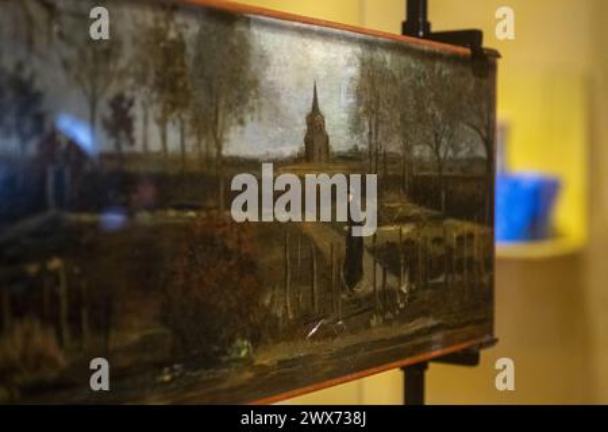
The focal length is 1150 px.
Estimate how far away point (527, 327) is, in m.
3.60
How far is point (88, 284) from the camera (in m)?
1.90
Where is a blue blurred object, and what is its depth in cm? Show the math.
Location: (524, 205)
Endpoints: (512, 240), (535, 173)
Span in the image = sqrt((535 - 512)^2 + (240 - 173)^2) = 71 px
Real span: about 23.0 cm
Distance = focal length * real span / span in the image = 1150 * 23.0 / 71 = 372.5 cm
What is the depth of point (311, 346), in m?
2.18
